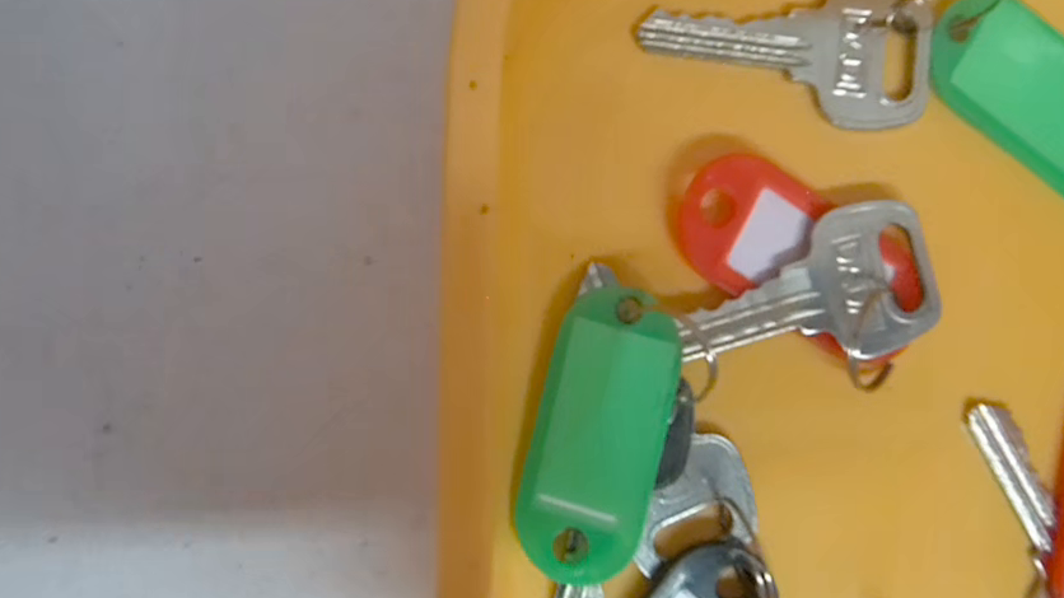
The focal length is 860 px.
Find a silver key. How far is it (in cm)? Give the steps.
Position in the image: (826, 45)
Edge pixels: (652, 52), (928, 52)
Size in pixels = 928 - 652 = 276 px
Real size ~ 5.2 cm
Depth = focal length * real size / size in pixels = 860 * 5.2 / 276 = 16.2 cm
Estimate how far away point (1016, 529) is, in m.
0.16
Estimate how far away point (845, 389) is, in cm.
15.8
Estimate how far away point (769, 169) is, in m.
0.15
